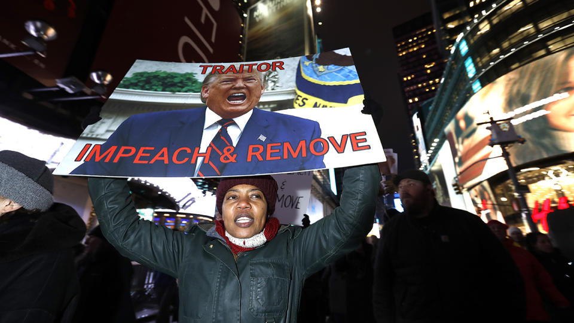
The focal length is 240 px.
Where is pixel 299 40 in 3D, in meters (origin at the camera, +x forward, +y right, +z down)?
(5.79, 0.29, -2.88)

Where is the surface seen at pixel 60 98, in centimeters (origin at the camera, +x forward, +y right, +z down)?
(458, -429, -118)

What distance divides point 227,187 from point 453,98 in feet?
143

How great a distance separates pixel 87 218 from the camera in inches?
322

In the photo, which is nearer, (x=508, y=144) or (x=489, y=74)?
(x=508, y=144)

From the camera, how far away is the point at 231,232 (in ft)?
4.94

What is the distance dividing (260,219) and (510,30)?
35.2 m

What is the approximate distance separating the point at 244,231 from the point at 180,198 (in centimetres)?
980

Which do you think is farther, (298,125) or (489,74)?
(489,74)

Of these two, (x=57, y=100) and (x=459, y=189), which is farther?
(x=459, y=189)

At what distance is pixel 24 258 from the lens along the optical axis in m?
1.47

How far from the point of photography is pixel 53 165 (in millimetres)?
5164

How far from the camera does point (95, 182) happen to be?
1.53 metres

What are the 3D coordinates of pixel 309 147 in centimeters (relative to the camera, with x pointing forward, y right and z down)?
(122, 11, -7)

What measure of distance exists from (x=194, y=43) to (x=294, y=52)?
7.82 ft

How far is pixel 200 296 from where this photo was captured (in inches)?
54.5

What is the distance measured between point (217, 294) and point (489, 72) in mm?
35010

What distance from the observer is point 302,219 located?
3752mm

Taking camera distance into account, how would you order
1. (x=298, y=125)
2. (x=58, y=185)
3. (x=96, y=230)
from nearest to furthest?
1. (x=298, y=125)
2. (x=96, y=230)
3. (x=58, y=185)

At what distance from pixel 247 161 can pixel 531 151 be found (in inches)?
1102

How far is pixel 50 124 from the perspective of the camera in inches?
193

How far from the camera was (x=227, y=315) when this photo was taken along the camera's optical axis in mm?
1311

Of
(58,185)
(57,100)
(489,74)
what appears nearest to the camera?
(57,100)
